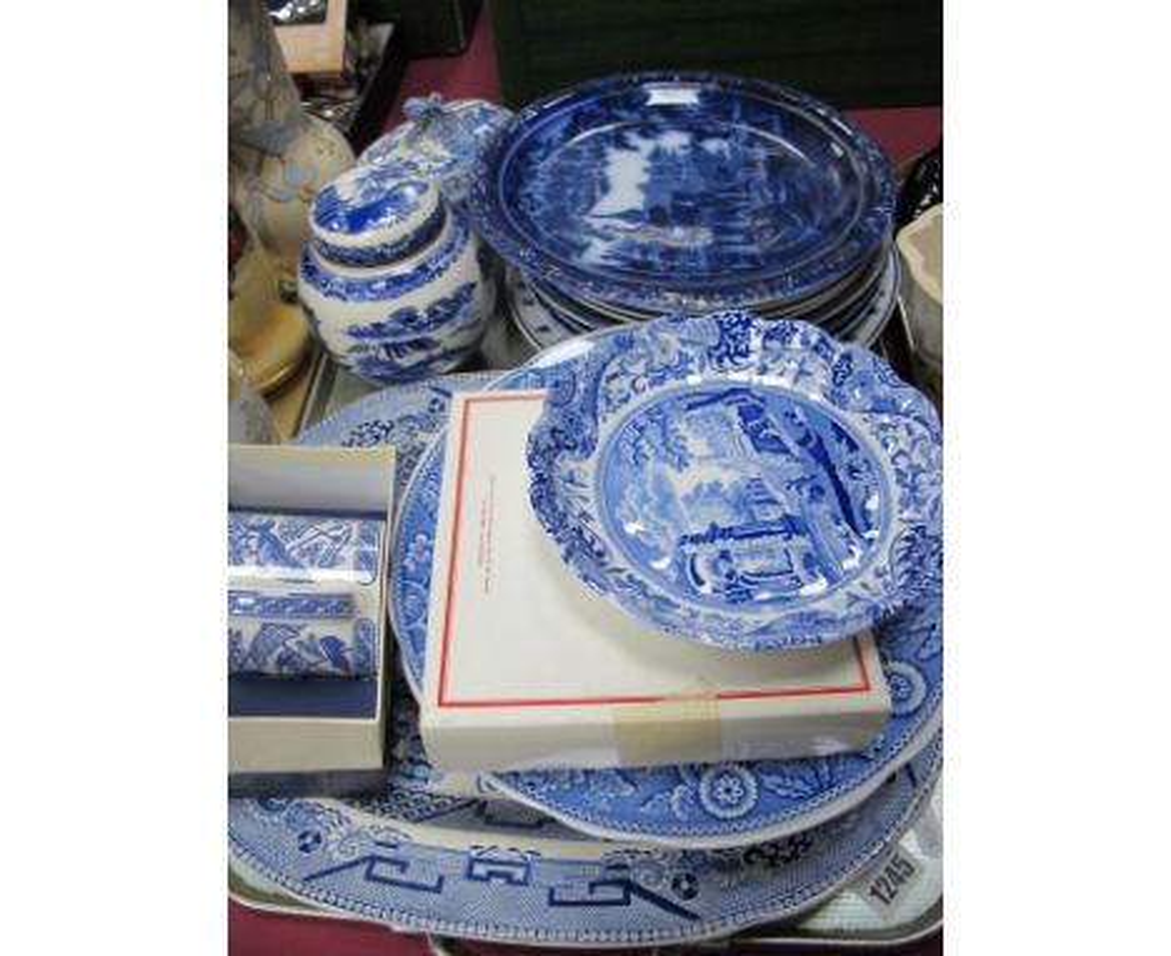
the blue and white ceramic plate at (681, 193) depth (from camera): 108.6cm
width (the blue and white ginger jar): 12.1cm
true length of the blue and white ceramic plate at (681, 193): 29.0cm
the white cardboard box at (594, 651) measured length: 23.6cm
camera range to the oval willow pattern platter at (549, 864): 85.2cm
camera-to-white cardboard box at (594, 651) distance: 79.1cm
